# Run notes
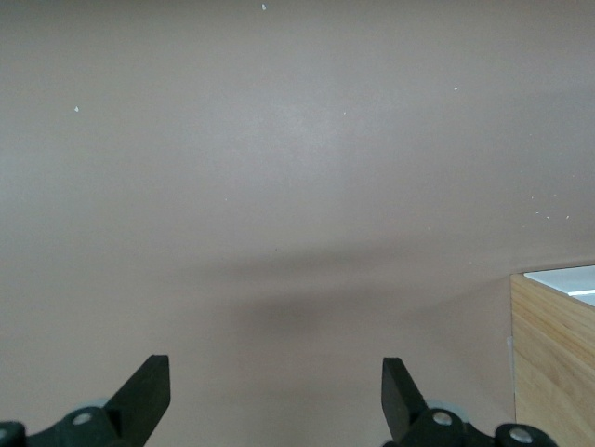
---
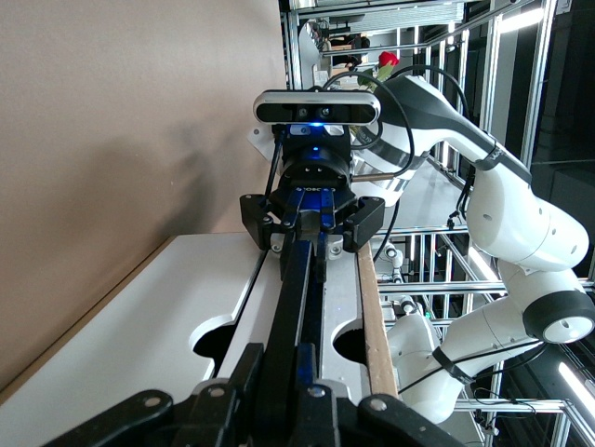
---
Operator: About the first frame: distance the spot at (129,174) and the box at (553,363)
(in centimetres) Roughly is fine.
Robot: 67
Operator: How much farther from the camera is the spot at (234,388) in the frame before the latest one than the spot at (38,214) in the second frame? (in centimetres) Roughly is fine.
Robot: 37
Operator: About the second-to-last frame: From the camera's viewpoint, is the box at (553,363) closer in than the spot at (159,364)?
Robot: no
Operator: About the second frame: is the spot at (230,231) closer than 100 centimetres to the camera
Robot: yes
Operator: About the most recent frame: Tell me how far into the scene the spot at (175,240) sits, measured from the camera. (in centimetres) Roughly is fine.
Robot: 37
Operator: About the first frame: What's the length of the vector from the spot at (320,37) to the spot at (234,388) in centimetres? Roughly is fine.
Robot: 56
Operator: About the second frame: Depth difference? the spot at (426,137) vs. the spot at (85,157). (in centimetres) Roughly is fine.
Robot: 18
